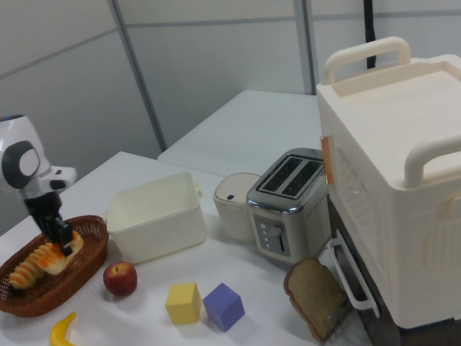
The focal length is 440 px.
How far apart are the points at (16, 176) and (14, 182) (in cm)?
1.3
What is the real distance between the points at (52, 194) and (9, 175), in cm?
16.4
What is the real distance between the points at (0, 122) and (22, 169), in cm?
11.8
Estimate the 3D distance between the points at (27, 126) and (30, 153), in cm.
7.1
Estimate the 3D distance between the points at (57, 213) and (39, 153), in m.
0.150
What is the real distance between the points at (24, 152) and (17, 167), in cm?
3.6
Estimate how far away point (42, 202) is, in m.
0.986
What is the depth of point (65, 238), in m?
1.041
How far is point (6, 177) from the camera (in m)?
0.842
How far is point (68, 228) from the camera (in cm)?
101.6
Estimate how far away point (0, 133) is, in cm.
88.2
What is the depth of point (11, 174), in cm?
84.7
